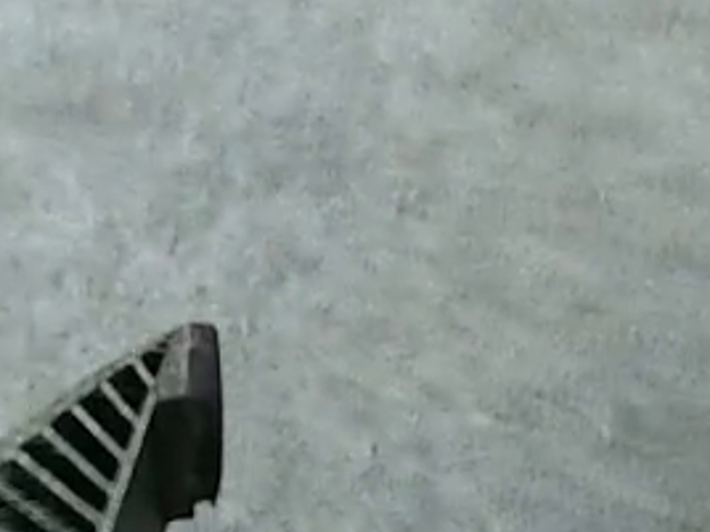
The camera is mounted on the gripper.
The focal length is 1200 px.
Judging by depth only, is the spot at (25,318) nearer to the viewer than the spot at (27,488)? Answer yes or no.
No
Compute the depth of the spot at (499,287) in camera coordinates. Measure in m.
0.309
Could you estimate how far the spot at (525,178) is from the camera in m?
0.318
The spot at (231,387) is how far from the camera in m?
0.297
